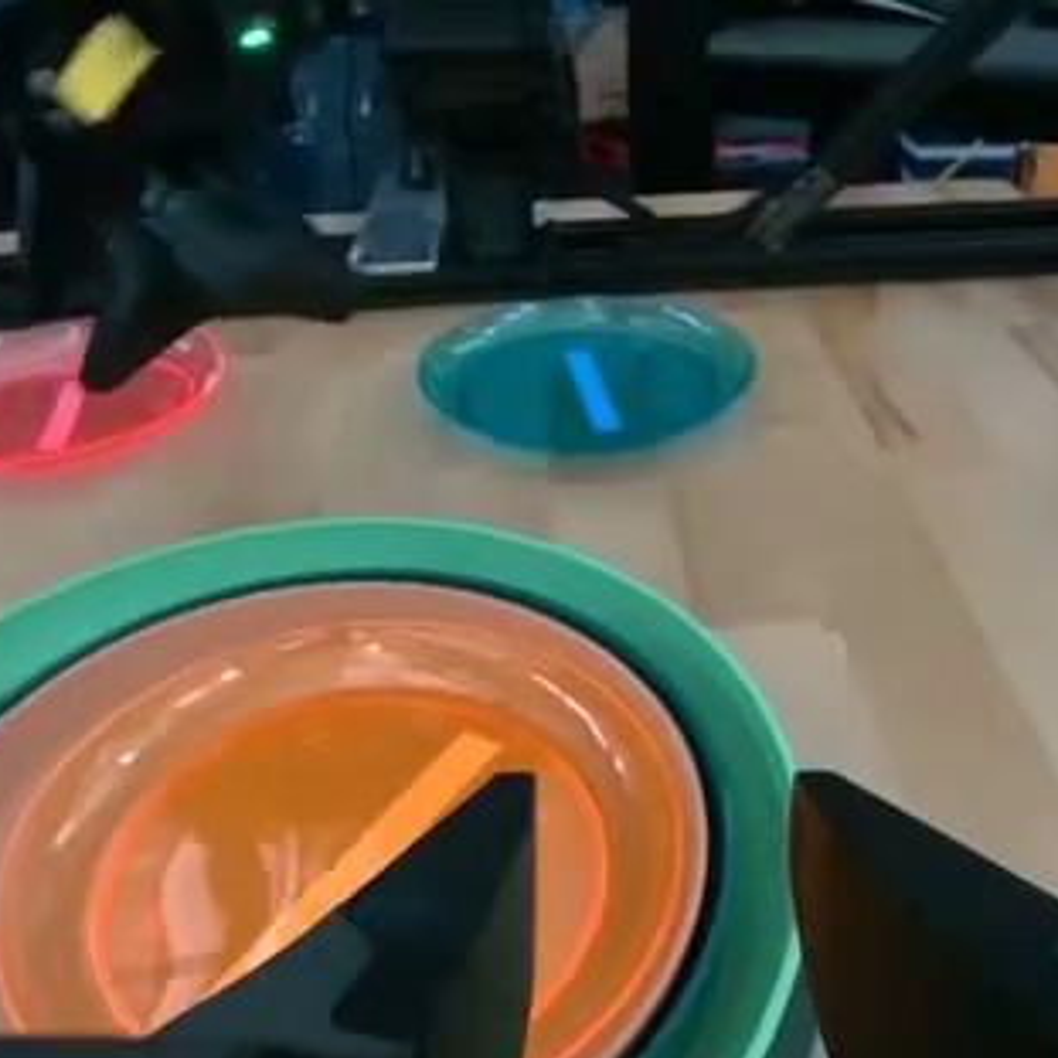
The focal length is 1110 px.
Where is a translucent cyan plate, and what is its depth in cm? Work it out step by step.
Location: (590, 375)
Endpoints: (420, 377), (753, 377)
Apparent span = 753 - 420 = 333 px
Actual span ≈ 15.2 cm
Depth = focal length × actual span / apparent span = 1110 × 15.2 / 333 = 50.7 cm
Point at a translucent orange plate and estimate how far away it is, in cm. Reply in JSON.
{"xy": [202, 784], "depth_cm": 28.6}
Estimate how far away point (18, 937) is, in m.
0.242
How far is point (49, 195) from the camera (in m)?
0.355
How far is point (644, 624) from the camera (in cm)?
30.4
